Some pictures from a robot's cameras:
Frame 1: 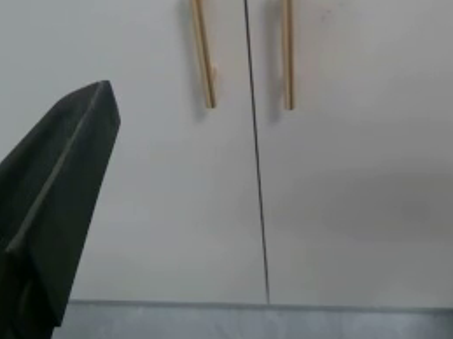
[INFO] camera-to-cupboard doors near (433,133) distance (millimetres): 616
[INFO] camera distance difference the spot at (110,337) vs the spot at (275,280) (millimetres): 178
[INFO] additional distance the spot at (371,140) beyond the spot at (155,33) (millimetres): 88
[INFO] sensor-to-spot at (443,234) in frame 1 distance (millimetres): 765
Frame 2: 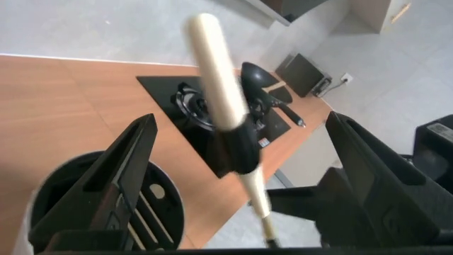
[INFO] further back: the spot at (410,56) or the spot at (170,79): spot at (410,56)
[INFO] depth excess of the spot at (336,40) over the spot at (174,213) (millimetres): 1355
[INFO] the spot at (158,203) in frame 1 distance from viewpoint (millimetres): 758
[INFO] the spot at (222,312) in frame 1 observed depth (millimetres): 1087
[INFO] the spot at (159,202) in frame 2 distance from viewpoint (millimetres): 253
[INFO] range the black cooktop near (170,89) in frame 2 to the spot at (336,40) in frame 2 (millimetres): 1396
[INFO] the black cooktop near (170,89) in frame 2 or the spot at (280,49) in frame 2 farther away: spot at (280,49) in frame 2
